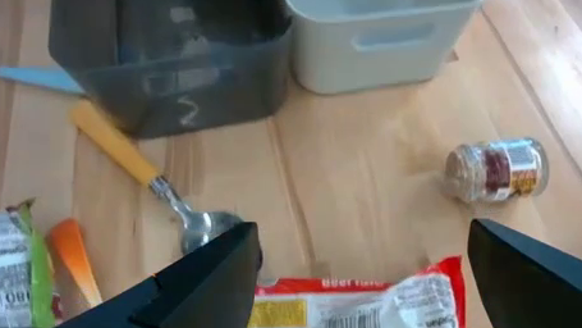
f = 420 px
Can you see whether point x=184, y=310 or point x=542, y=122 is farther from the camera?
Point x=542, y=122

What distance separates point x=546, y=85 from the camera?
33.1 centimetres

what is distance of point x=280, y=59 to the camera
27.2 centimetres

